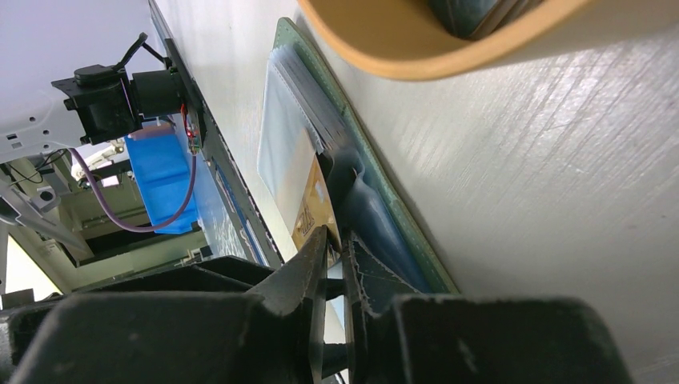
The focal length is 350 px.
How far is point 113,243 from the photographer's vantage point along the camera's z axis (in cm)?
589.7

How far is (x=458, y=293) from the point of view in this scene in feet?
0.36

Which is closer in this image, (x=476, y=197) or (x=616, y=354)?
(x=616, y=354)

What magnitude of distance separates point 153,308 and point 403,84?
0.10m

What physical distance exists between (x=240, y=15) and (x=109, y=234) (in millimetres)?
7064

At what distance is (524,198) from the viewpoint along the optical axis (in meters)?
0.08

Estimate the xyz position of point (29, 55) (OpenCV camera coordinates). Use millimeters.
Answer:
(-565, -252, 630)

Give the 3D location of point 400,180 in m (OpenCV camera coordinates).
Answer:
(0.022, -0.005, 0.122)

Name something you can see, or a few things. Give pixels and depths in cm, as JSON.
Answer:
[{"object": "gold-tan card", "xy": [311, 210], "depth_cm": 15.7}]

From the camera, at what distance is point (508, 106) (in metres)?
0.08

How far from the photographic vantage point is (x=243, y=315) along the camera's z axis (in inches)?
1.48

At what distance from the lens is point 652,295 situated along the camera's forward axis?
0.212 feet

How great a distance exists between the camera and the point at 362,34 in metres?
0.06

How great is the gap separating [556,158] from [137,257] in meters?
6.48

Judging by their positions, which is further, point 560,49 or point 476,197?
point 476,197

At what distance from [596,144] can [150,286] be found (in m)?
0.17

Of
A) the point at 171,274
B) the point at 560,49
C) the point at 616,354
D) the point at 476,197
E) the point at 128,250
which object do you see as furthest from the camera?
the point at 128,250

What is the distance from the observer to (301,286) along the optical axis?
0.275ft
